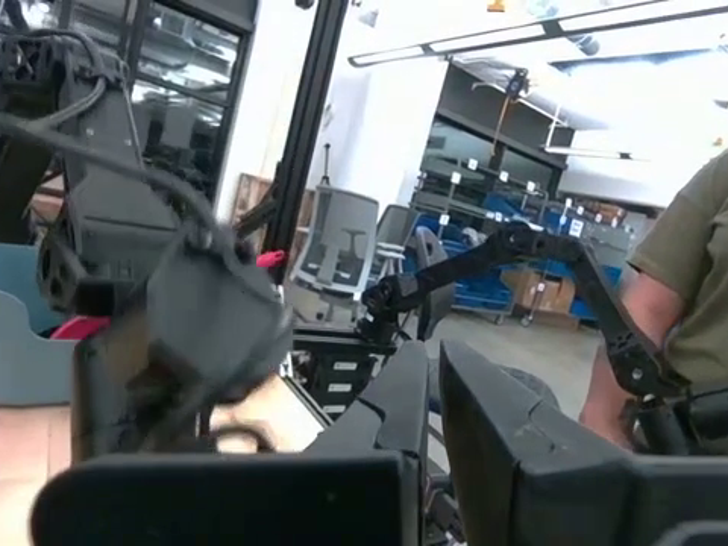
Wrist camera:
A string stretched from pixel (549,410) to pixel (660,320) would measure six hundred seventeen millimetres.
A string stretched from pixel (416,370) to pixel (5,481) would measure four hundred thirty-three millimetres.
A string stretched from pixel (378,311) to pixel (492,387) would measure eight hundred forty millimetres.
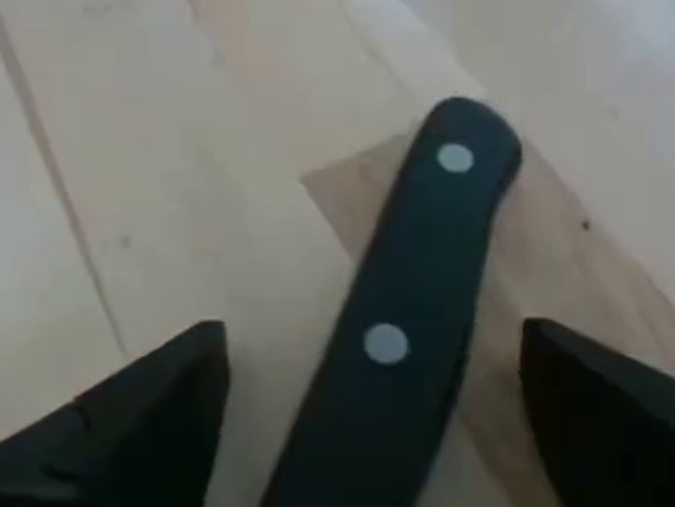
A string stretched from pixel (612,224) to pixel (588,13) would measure fifty millimetres.
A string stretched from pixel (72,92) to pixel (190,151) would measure twenty-five millimetres.
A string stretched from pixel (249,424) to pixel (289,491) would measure eleven millimetres.
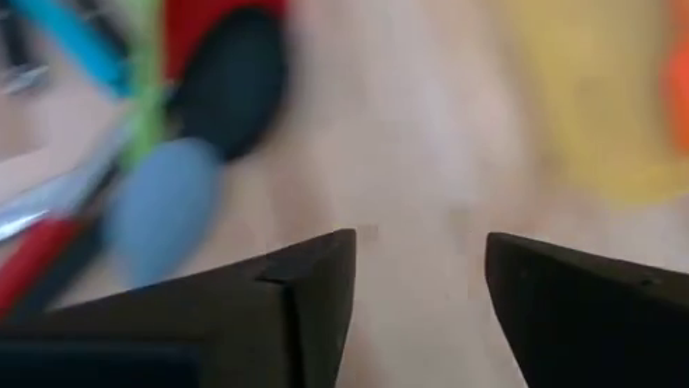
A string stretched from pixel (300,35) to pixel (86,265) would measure two hundred four millimetres.
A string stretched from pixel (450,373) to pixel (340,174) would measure one hundred forty-three millimetres.
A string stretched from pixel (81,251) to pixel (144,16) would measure one hundred fifty-nine millimetres.
